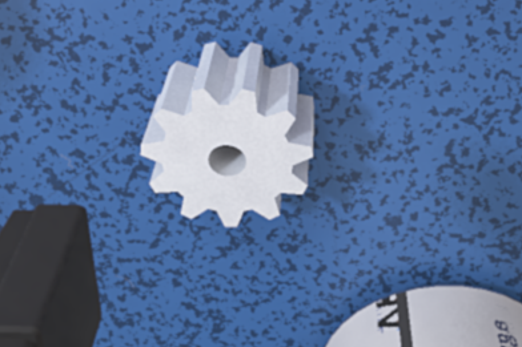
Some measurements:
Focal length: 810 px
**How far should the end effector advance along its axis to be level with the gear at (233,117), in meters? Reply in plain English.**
Along where the gripper points, the separation between its tips and the gear at (233,117) is 0.066 m.

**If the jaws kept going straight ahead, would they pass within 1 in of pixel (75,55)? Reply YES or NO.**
NO

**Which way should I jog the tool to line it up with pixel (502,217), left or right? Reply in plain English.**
From the hand's current position, pixel (502,217) is to the right.

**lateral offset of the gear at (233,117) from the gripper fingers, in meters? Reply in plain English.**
Relative to the jaws, the side-to-side position of the gear at (233,117) is 0.026 m to the left.

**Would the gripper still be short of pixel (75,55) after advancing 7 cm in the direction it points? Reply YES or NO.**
YES

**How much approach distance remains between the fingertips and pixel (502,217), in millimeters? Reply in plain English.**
Along the gripper's pointing direction, pixel (502,217) lies ahead of the fingertips by 87 mm.

